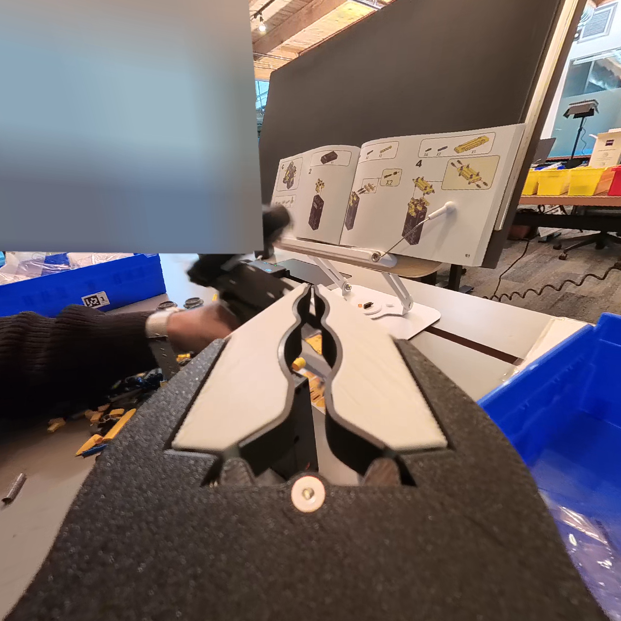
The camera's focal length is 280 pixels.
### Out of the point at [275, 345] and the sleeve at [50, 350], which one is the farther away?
the sleeve at [50, 350]

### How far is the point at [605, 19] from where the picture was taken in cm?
463.6 centimeters

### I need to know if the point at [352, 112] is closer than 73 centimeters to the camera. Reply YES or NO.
YES

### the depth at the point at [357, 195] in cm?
36.0 centimeters

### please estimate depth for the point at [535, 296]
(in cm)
207.8 centimeters

